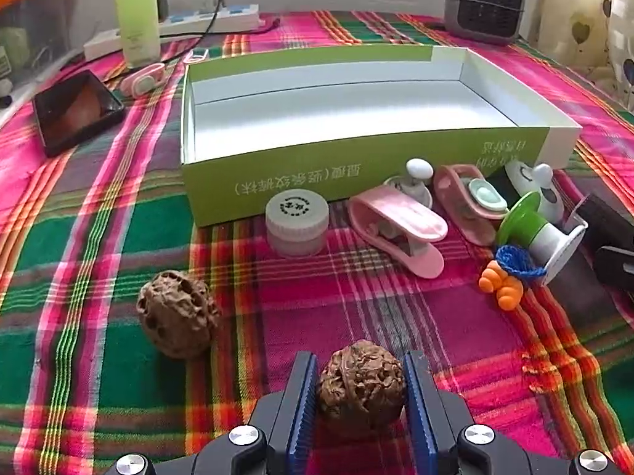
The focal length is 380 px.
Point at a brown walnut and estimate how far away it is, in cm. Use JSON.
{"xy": [361, 390], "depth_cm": 10.0}
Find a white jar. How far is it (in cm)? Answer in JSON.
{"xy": [296, 220], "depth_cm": 15.1}
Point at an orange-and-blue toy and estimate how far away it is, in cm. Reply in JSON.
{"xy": [508, 279], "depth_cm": 14.6}
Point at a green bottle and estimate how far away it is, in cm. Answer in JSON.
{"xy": [138, 2], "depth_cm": 27.7}
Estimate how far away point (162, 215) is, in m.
0.17
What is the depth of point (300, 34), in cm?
40.3
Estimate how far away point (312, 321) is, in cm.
14.1
